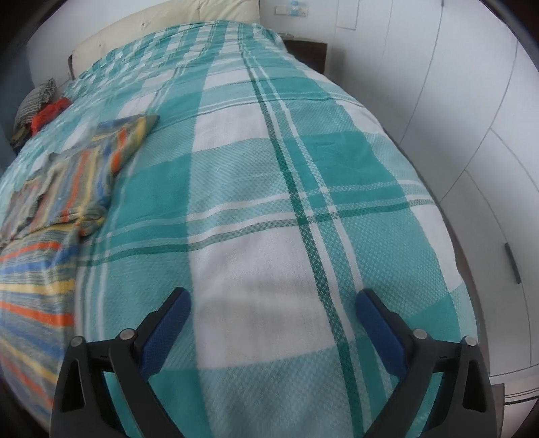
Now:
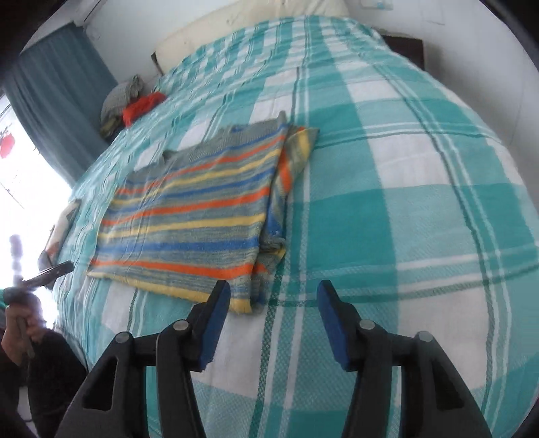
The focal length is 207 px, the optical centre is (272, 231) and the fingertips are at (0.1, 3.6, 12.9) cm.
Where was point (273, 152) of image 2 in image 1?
[112, 140]
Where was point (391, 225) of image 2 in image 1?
[190, 181]
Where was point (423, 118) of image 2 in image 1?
[262, 91]
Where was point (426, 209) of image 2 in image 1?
[231, 161]
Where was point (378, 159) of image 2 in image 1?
[198, 130]
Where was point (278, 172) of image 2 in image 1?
[111, 155]
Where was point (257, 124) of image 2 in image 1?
[120, 119]
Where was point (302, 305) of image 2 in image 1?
[106, 261]
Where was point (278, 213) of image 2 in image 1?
[104, 187]
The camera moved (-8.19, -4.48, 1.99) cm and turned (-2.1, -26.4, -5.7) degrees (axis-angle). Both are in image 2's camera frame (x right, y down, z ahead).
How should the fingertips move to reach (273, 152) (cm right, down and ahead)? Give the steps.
Match in image 1: (112, 140)
Lens distortion: too large to triangulate
Depth ≈ 22.0 cm
Right of the camera ≈ 0.2 cm
Down from the camera ≈ -8.9 cm
From the fingertips = (right, down, depth) - fingertips = (0.2, -8.9, 22.0) - (0.1, 3.6, 12.9) = (0.1, -12.5, 9.1) cm
If I closed now, would that point be between the fingertips? no
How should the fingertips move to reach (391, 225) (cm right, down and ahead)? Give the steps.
Match in image 1: (190, 181)
Lens distortion: too large to triangulate
Depth ≈ 14.6 cm
Right of the camera ≈ 9.5 cm
Down from the camera ≈ -0.5 cm
From the fingertips = (right, down, depth) - fingertips = (9.5, -0.5, 14.6) - (0.1, 3.6, 12.9) = (9.4, -4.1, 1.7) cm
If I closed now, would that point be between the fingertips? no
